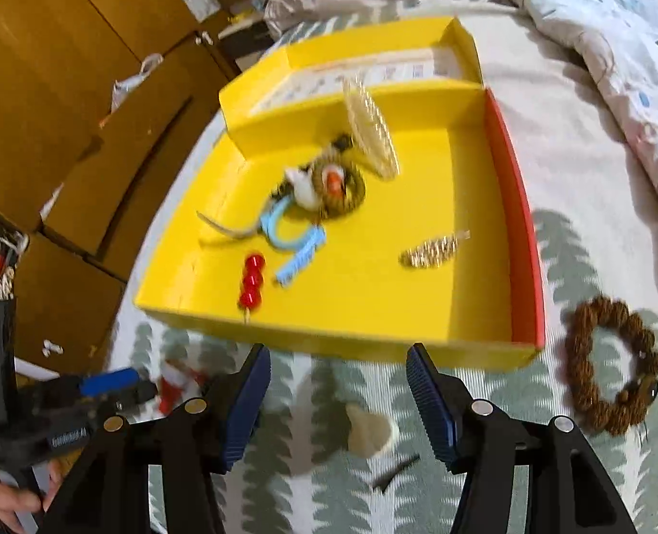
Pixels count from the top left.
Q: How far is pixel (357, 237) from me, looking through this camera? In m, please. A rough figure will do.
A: roughly 0.25 metres
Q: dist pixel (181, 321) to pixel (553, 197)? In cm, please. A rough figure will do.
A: roughly 35 centimetres
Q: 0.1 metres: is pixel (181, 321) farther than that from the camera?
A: yes
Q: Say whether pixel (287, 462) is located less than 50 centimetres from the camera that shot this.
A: yes
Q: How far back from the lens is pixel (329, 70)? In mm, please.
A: roughly 391 millimetres
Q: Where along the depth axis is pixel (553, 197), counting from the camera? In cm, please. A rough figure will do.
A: roughly 20 centimetres
